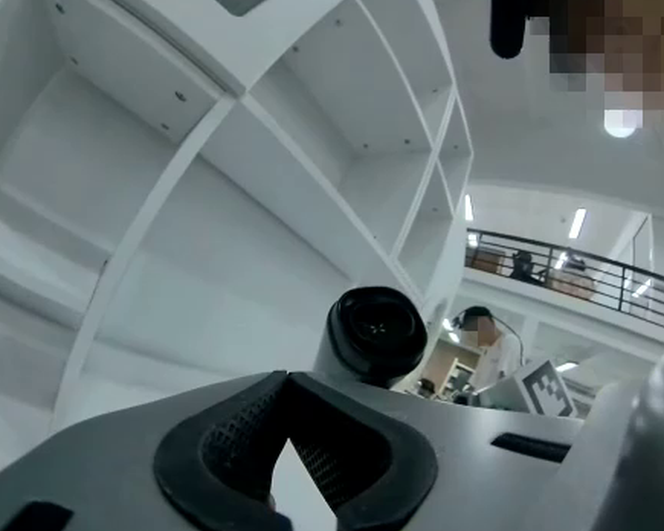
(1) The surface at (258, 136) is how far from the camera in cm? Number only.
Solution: 24.1
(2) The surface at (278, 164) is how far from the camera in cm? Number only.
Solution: 28.8
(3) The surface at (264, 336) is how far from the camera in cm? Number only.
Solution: 59.8
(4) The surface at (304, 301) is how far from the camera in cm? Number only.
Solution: 67.7
